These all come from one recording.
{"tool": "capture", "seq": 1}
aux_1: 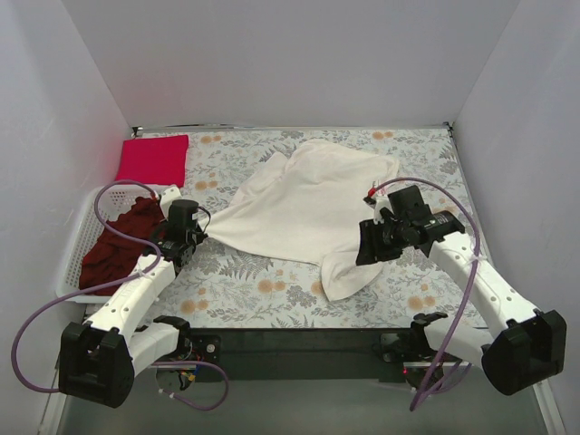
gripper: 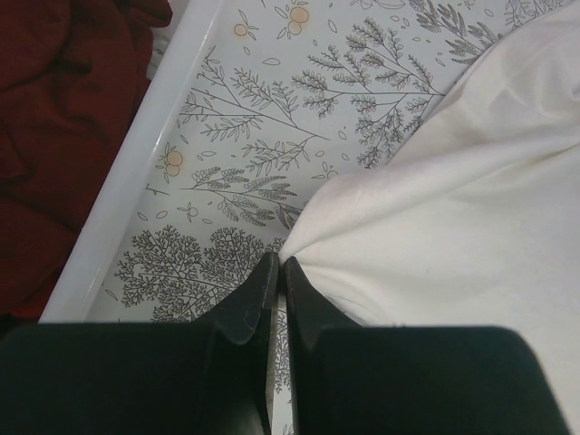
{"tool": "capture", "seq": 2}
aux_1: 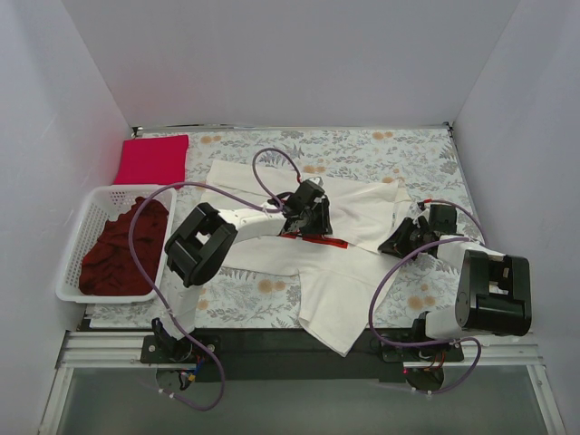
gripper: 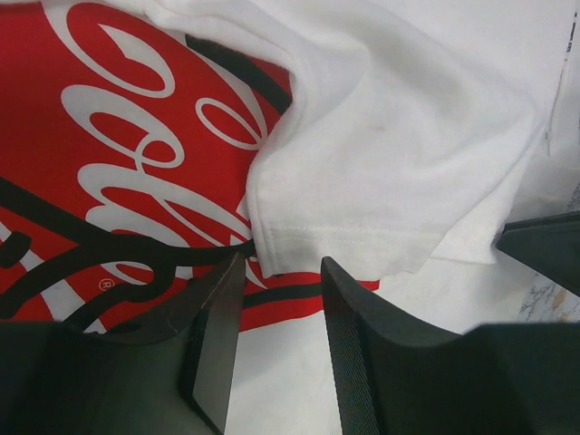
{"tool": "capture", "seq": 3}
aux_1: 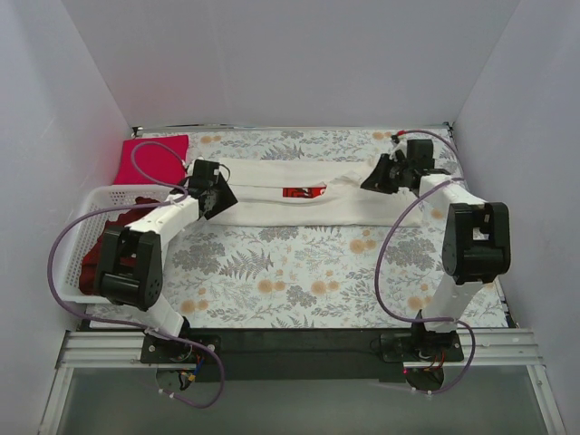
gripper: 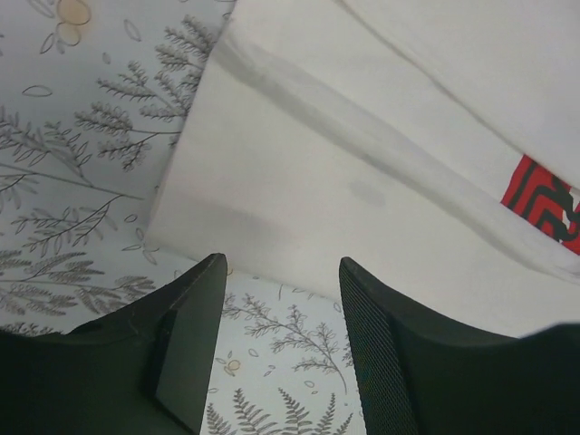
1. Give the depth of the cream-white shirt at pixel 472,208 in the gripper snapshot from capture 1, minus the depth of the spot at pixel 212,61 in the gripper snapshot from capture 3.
2.4 in
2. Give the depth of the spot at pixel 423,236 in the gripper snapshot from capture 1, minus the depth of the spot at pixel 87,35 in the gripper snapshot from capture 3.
2.8 in
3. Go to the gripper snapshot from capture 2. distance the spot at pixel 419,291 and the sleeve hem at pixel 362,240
about 3.2 in
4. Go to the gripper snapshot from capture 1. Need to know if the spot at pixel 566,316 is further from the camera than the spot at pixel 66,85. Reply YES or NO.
YES
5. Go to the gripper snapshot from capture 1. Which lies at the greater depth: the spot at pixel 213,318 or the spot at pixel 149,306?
the spot at pixel 149,306
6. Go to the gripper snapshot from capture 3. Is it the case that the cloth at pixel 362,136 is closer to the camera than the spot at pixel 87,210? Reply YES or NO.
NO
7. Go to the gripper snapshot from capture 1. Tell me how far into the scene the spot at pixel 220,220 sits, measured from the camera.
about 9.2 in
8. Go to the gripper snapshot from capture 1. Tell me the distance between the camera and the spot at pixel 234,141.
about 9.3 in
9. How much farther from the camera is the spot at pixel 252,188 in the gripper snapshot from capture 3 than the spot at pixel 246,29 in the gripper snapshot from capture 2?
3.4 in
